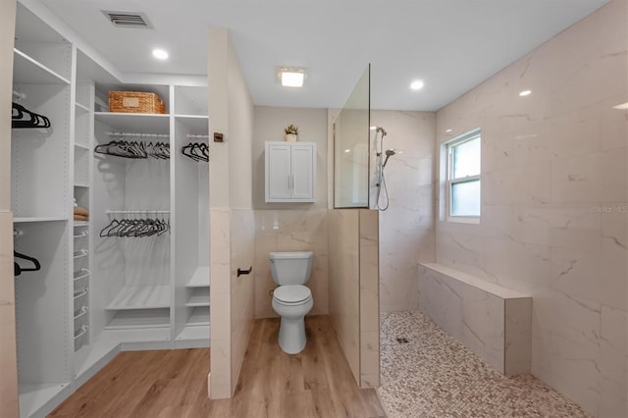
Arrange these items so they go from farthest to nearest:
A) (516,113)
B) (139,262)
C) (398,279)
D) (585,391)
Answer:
(398,279) > (139,262) > (516,113) > (585,391)

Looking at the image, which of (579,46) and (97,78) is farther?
(97,78)

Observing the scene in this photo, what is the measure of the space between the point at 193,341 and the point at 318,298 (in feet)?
4.39

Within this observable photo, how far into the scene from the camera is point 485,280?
2141 mm

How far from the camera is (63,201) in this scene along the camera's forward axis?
1.60 meters

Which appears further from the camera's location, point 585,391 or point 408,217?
point 408,217

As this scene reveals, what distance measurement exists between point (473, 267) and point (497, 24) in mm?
1961

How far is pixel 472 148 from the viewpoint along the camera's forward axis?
97.3 inches

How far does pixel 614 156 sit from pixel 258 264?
2.89m

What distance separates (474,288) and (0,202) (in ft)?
9.94

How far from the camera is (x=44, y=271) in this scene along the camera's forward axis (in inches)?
61.6

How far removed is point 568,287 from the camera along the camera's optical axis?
1.51 meters

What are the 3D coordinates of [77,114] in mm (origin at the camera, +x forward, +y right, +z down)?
(1931, -1955, -781)

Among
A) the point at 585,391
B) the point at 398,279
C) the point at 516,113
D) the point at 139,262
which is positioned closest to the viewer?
the point at 585,391

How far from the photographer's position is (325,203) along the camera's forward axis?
286cm

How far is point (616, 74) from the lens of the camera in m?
1.29

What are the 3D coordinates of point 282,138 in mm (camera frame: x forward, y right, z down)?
(2795, -381, -838)

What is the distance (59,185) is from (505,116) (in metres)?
3.42

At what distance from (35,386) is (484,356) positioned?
326cm

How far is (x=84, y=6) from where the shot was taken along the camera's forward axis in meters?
1.38

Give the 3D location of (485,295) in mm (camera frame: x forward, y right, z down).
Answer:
(1908, 1396, 708)

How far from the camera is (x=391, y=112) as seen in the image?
9.30 ft

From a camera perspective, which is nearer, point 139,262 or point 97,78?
point 97,78
